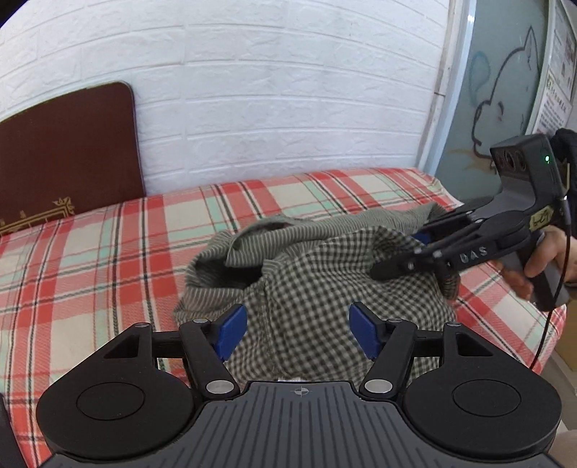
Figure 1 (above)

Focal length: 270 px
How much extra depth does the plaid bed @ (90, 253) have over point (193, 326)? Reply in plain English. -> Just about 254 mm.
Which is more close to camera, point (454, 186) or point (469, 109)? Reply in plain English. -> Should be point (469, 109).
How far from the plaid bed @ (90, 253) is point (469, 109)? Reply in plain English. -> roughly 1109 mm
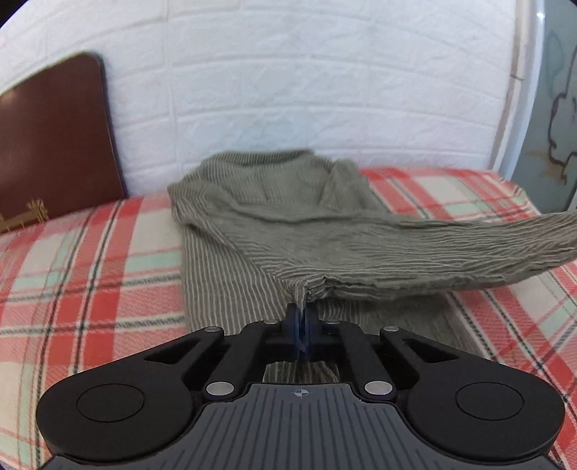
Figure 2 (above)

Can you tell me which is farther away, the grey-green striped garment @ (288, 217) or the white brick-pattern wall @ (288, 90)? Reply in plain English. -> The white brick-pattern wall is the farther one.
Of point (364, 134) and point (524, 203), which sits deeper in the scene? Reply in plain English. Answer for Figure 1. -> point (364, 134)
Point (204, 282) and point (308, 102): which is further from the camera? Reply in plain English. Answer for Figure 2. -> That would be point (308, 102).
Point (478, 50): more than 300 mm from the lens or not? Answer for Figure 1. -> yes
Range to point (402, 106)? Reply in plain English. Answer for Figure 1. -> Roughly 630 mm.
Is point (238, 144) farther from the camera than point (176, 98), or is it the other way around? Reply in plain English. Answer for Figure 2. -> Point (238, 144) is further away.
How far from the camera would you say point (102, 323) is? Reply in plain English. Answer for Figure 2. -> 194 mm.
